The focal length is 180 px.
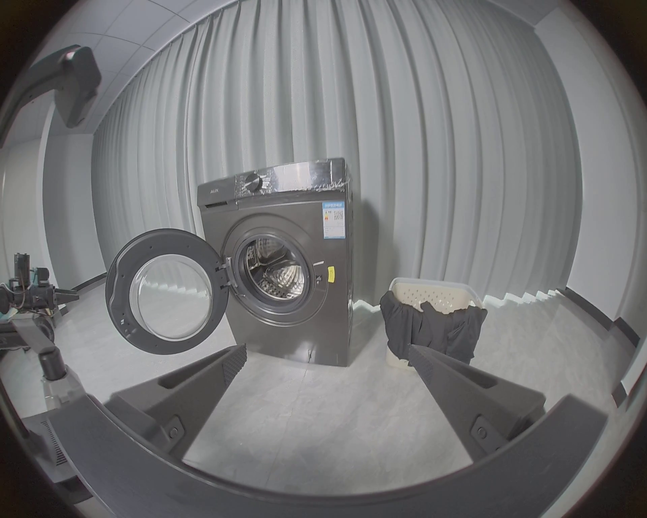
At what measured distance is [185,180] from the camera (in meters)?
1.09

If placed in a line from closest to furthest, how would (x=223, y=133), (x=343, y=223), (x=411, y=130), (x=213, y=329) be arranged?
(x=343, y=223)
(x=213, y=329)
(x=411, y=130)
(x=223, y=133)

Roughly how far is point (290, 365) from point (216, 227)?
707mm

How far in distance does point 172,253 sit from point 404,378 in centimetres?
103.6

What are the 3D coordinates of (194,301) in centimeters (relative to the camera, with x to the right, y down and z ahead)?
(-117.5, 38.9, 134.6)

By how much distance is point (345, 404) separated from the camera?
0.56m

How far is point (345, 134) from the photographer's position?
0.87 meters

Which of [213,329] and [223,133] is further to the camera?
[223,133]

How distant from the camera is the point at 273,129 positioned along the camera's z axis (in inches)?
35.95

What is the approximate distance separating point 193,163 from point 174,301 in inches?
49.35

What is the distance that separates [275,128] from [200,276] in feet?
3.09

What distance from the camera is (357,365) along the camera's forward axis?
2.450 feet

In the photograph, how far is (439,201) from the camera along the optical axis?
0.91m

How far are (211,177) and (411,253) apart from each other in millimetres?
1496

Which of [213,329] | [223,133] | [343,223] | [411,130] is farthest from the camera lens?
[223,133]

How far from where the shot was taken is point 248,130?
92.8 cm

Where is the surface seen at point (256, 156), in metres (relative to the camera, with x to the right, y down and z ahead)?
(-0.440, -0.672, 1.008)

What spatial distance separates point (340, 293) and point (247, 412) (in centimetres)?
60.9

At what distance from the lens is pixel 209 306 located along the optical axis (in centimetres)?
59.7

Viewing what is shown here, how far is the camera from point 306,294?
2.074 feet

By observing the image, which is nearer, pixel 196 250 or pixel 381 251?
pixel 196 250

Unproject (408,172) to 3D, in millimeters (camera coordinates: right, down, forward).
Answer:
(498, -511, 908)

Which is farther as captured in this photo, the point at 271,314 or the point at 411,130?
the point at 411,130
